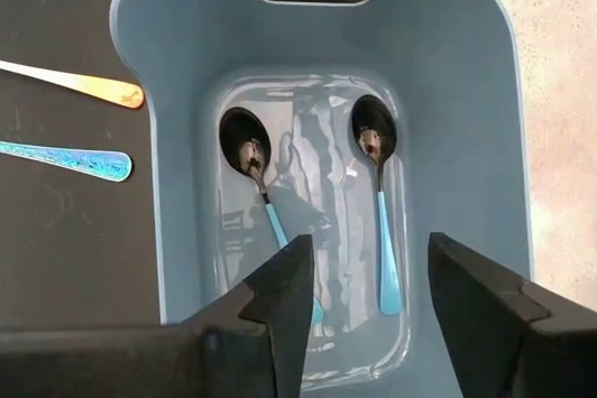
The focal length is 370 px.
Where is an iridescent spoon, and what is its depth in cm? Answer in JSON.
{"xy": [372, 119], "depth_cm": 27.8}
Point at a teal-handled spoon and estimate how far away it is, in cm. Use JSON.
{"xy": [241, 136], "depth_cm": 26.4}
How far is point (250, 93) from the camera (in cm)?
27.0
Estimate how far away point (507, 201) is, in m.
0.19
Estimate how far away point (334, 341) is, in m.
0.28
